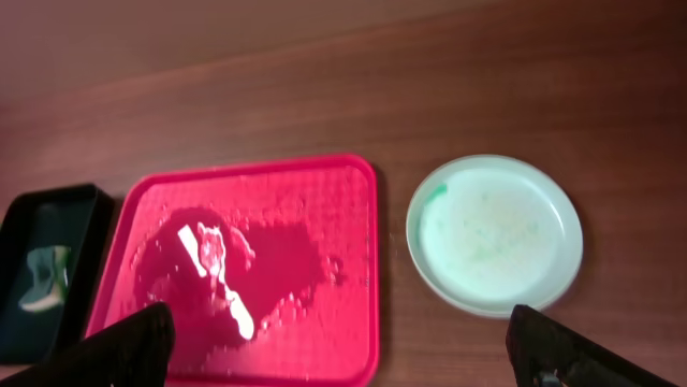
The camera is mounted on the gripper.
**Question:** Test: the plates at column 494, row 230 width greater than 13 cm?
**Answer:** yes

**Question:** What's the distance from my viewpoint to the plates at column 494, row 230?
**Answer:** 41.1 cm from the camera.

